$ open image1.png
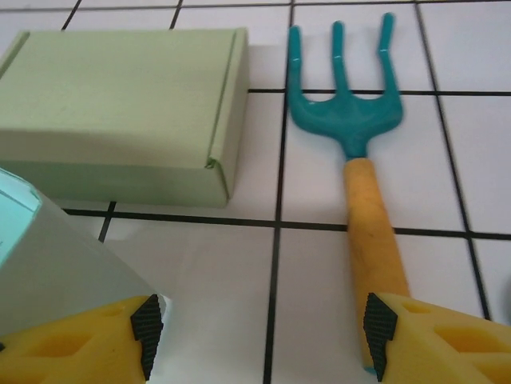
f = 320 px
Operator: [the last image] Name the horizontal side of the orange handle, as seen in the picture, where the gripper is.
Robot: left
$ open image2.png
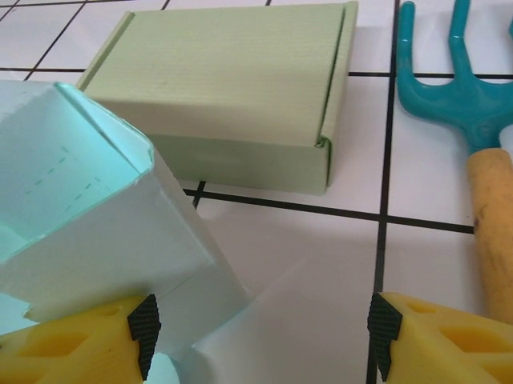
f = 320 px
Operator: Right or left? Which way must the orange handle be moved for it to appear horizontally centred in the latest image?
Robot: left
